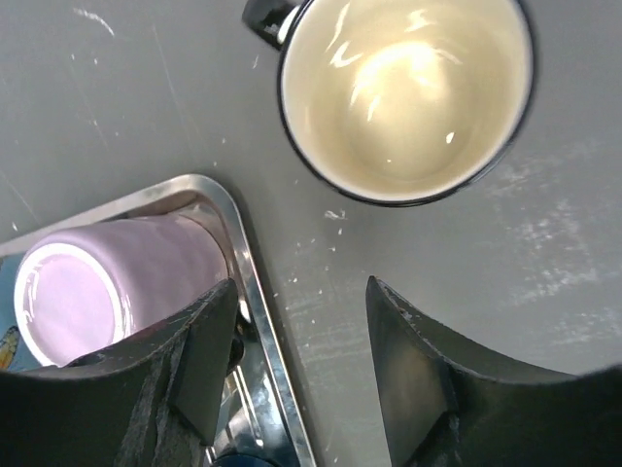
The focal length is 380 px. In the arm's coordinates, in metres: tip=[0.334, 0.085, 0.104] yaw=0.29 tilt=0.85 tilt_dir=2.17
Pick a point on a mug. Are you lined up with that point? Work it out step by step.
Mug: pixel (93, 284)
Where the gripper would land if lowered vertically: (350, 259)
Offset right in the picture ~ -0.108 m
Offset up in the picture ~ -0.006 m
Picture right, in the arm's axes = (cos(yaw), sin(yaw)) = (cos(0.29), sin(0.29)) = (0.958, 0.286)
Picture up, in the arm's axes = (-sin(yaw), cos(yaw)) = (-0.286, 0.958)
Move = offset right * picture right + offset up * picture up = -0.108 * (0.958, 0.286) + (-0.006) * (-0.286, 0.958) = (-0.102, -0.037) m
New position = tip + move = (0.334, 0.085) + (-0.102, -0.037) = (0.232, 0.048) m
Length of the move = sqrt((-0.102)**2 + (-0.037)**2) = 0.109 m
Lined up (within 0.02 m)? 0.109 >= 0.02, so no
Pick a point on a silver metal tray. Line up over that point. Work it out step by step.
Silver metal tray: pixel (259, 420)
Where the gripper would land if lowered vertically: (350, 259)
Offset right in the picture ~ -0.064 m
Offset up in the picture ~ -0.118 m
Picture right, in the arm's axes = (cos(yaw), sin(yaw)) = (cos(0.29), sin(0.29)) = (0.958, 0.286)
Picture up, in the arm's axes = (-sin(yaw), cos(yaw)) = (-0.286, 0.958)
Move = offset right * picture right + offset up * picture up = -0.064 * (0.958, 0.286) + (-0.118) * (-0.286, 0.958) = (-0.028, -0.131) m
New position = tip + move = (0.334, 0.085) + (-0.028, -0.131) = (0.306, -0.046) m
Length of the move = sqrt((-0.028)**2 + (-0.131)**2) = 0.134 m
Already lined up (within 0.02 m)? 0.134 >= 0.02, so no
